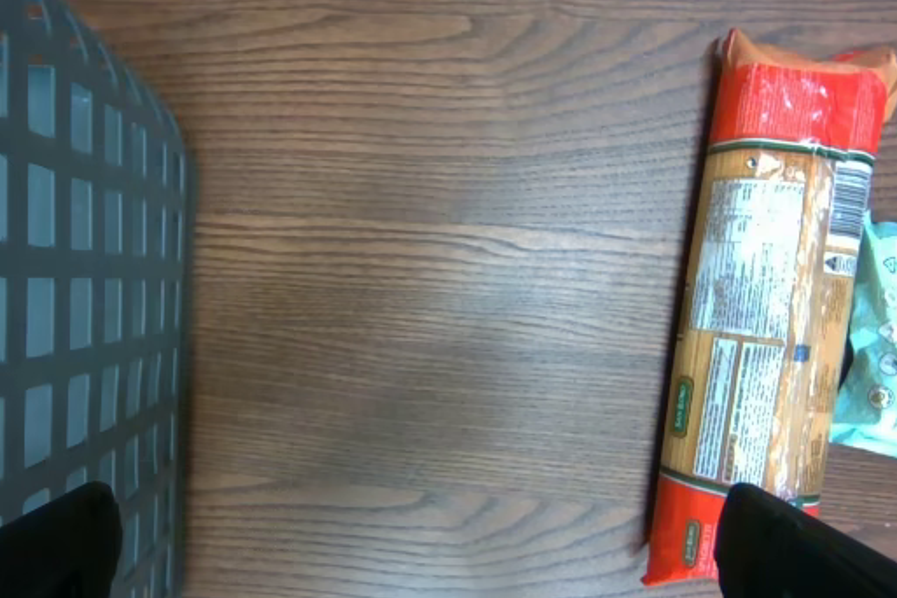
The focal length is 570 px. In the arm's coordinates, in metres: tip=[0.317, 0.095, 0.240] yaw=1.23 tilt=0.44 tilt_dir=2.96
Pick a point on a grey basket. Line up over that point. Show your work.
Grey basket: pixel (18, 180)
Going straight down, the gripper lands at: (438, 363)
Gap right in the picture: about -0.138 m
Gap up in the picture: about 0.076 m
Picture right, in the arm's axes = (cos(yaw), sin(yaw)) = (cos(1.23), sin(1.23)) = (0.334, 0.942)
Picture up, in the arm's axes = (-sin(yaw), cos(yaw)) = (-0.942, 0.334)
Move = gap right * picture right + gap up * picture up = -0.138 * (0.334, 0.942) + 0.076 * (-0.942, 0.334) = (-0.118, -0.105) m
Target = tip + move = (0.317, 0.095) + (-0.118, -0.105) = (0.199, -0.010) m
Distance to move = sqrt((-0.118)^2 + (-0.105)^2) = 0.158 m
Already lined up (within 0.02 m)? 0.158 >= 0.02, so no
